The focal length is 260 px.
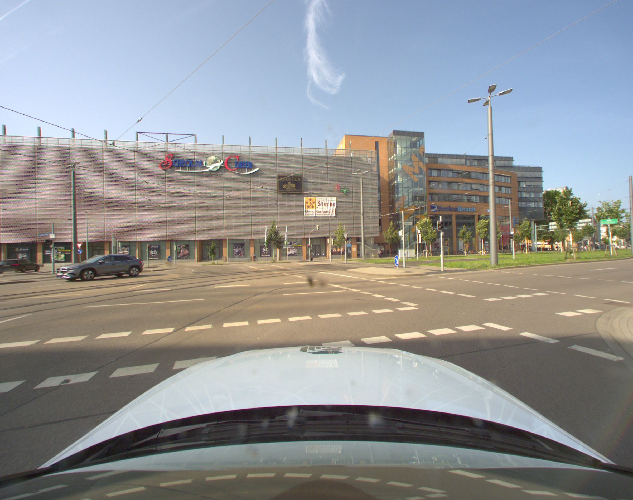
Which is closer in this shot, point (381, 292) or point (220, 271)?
point (381, 292)

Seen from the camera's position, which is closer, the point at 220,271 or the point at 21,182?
the point at 220,271

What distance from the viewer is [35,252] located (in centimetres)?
4638

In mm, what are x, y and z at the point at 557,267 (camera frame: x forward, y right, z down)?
(16340, 15396, 1083)

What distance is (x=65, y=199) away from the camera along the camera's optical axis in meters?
46.9

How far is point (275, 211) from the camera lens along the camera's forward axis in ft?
173

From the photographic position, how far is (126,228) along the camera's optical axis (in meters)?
48.1

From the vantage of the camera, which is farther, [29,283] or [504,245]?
[504,245]

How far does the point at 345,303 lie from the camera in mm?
7056

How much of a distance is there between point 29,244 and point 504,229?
95.6 meters

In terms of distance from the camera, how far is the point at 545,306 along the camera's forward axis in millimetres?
6582

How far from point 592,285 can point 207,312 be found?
43.5ft

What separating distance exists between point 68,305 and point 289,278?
8502 millimetres

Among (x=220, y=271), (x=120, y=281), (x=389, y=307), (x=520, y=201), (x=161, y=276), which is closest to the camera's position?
(x=389, y=307)

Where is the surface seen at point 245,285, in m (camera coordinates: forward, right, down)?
(11.18, -3.11, 1.52)

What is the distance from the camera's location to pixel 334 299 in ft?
25.3

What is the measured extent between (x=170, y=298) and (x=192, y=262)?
153 ft

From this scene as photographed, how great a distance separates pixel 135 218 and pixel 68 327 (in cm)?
5265

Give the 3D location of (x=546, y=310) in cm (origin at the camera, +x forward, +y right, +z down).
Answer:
(610, 550, 142)

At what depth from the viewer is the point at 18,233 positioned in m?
45.4

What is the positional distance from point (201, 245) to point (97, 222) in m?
18.2

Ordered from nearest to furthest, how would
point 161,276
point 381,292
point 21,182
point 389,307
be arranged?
point 389,307 → point 381,292 → point 161,276 → point 21,182

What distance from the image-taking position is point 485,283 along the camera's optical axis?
10491 mm
